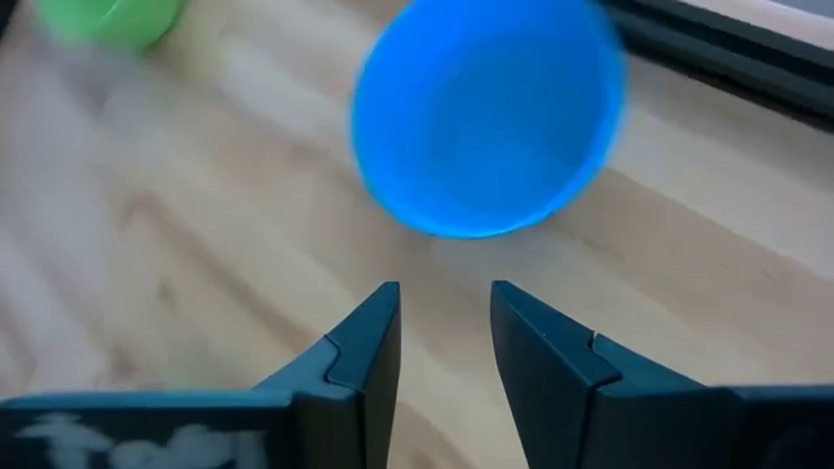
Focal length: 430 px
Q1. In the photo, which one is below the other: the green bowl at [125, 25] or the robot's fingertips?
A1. The robot's fingertips appear below the green bowl at [125, 25] in the photo.

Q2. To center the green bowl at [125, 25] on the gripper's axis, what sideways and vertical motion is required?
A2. It's 22.3 centimetres to the left and 9.0 centimetres up in the gripper's frame.

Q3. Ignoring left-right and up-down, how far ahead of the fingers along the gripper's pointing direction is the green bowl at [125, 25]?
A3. Estimated 24.5 centimetres.

